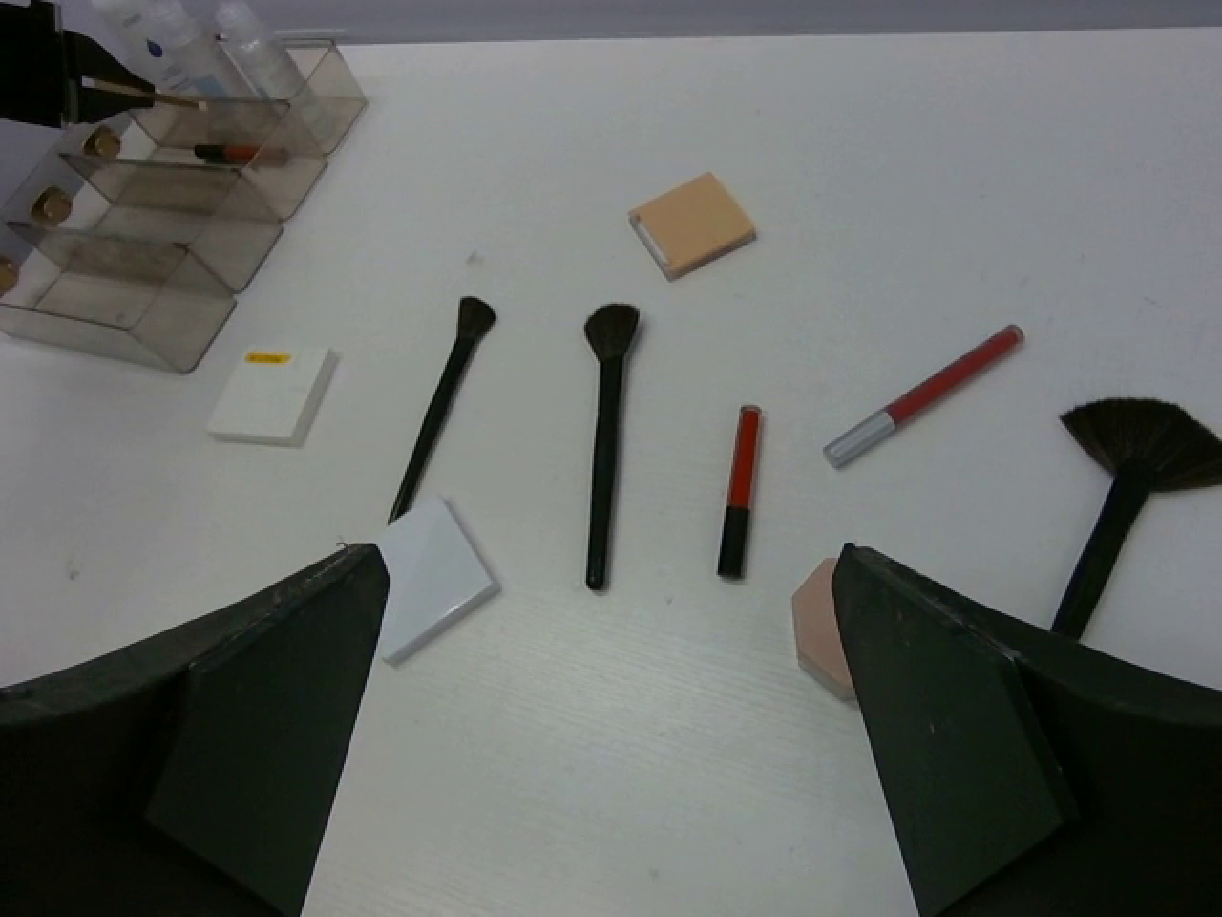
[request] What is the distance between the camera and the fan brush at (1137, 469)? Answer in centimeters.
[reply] Approx. 37.0 cm.
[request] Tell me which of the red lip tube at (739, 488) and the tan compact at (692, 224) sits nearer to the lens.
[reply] The red lip tube.
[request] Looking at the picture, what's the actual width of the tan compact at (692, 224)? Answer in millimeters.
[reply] Approx. 69 mm.
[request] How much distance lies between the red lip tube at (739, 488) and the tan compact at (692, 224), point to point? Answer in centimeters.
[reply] Approx. 20.3 cm.
